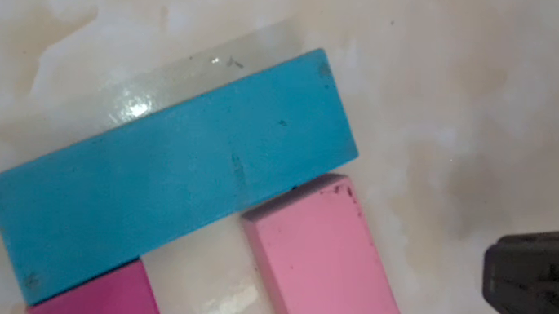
Question: Ignore everything else; how wide is the teal rectangular block?
Answer: It measures about 3 cm.

Question: So how long's the teal rectangular block?
Answer: It's about 9 cm long.

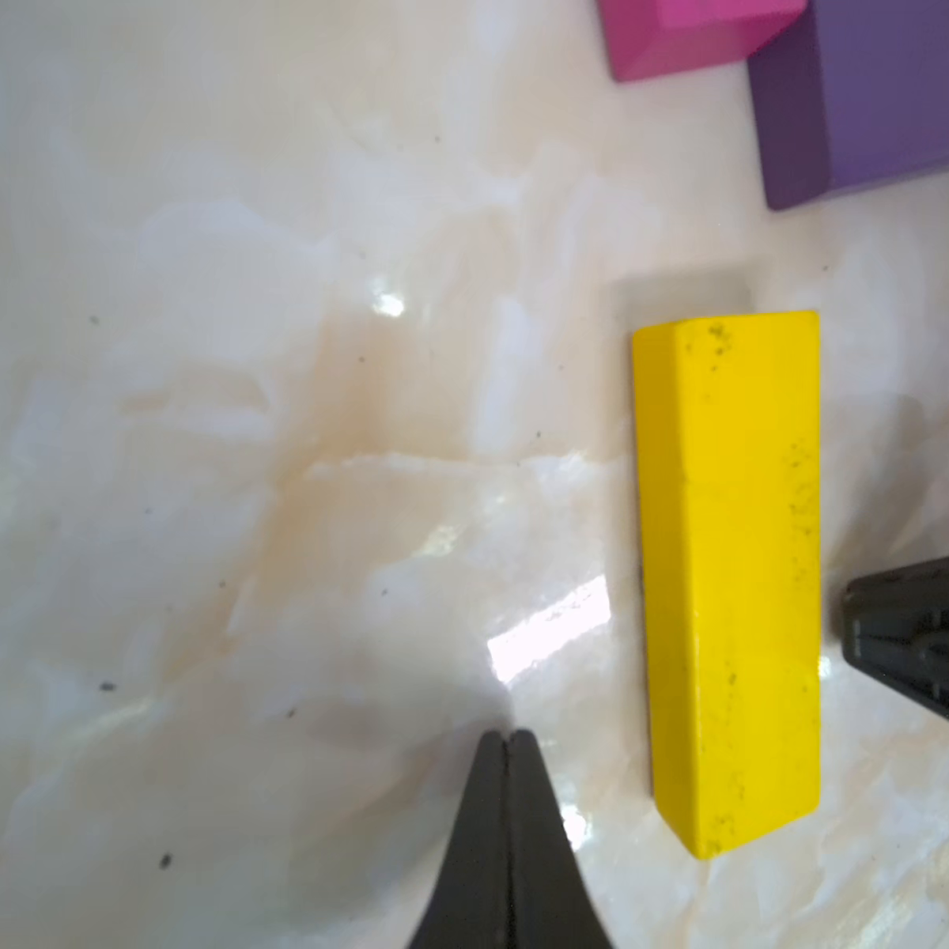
Question: Ignore everything else; how wide is the yellow block at (725, 373)?
Answer: It measures about 3 cm.

Question: So how long's the yellow block at (725, 373)?
Answer: It's about 9 cm long.

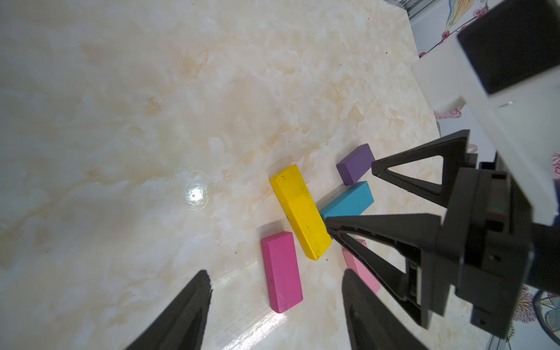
Question: Ignore everything else; how wide is the pink block at (278, 248)?
Answer: It measures about 3 cm.

